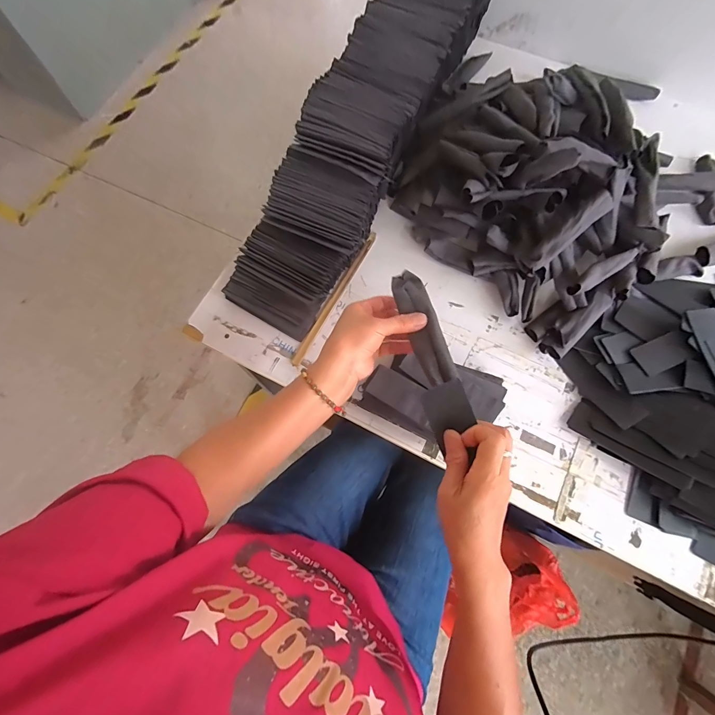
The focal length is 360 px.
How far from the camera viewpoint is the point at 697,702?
1.016 m

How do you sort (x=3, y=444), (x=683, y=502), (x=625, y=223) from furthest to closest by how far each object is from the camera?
(x=3, y=444) > (x=625, y=223) > (x=683, y=502)

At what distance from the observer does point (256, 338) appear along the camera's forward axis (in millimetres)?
572

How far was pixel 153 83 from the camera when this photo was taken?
1913 millimetres

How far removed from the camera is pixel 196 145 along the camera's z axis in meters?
1.879

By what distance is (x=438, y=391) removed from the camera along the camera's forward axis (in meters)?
0.361

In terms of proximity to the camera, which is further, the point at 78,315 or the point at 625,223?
the point at 78,315

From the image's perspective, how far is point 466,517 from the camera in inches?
12.47

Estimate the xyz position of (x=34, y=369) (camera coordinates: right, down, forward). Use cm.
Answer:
(-130.0, 5.0, 142.6)

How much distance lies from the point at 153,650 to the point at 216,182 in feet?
6.635

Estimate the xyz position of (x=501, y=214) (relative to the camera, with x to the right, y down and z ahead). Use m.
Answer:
(0.226, -0.223, 0.564)

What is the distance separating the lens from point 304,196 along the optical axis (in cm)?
55.2

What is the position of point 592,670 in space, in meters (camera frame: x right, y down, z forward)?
(0.709, 0.945, 1.071)

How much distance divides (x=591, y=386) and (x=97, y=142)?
7.700ft

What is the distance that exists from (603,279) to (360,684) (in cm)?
56.9

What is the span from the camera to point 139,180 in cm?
175.3

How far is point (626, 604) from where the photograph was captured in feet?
3.752

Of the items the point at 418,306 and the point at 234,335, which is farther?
the point at 234,335

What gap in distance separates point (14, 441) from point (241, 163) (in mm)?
1596

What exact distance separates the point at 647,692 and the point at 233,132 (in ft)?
9.073

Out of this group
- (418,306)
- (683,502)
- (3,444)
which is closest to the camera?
(418,306)

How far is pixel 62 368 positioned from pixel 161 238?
2.171ft

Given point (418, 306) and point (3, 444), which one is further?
point (3, 444)
